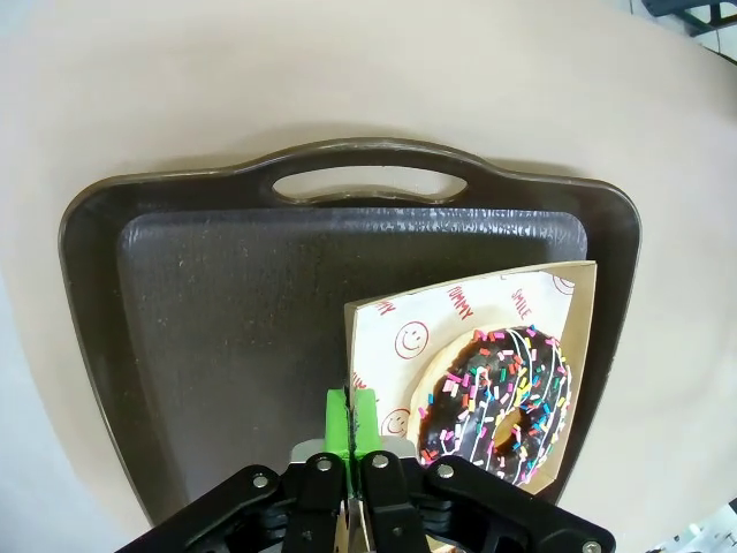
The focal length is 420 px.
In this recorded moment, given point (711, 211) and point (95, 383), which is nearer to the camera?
point (95, 383)

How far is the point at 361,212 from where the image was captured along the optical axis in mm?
192

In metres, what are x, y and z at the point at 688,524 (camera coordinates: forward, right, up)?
(0.408, 0.477, -0.362)

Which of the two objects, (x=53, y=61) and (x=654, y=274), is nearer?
(x=53, y=61)

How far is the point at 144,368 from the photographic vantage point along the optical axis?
203 millimetres

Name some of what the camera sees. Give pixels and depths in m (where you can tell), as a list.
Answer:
- sprinkled donut [481, 380]: 0.167 m
- donut box [389, 334]

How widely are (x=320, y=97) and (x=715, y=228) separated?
28.6 cm

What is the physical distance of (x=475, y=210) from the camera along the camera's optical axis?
0.199 meters

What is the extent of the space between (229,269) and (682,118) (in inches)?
11.25

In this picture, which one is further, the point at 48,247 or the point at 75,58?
the point at 48,247

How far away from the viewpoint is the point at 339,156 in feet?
0.492

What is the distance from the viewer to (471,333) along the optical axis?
16.7 cm

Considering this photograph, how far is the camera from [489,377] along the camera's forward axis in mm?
168

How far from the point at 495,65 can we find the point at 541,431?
0.183m

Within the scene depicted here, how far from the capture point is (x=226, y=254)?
0.190 metres

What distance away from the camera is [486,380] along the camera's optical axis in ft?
0.551

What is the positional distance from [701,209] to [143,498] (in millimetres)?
419

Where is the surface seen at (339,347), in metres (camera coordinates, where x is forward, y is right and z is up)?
(0.212, -0.015, -0.034)
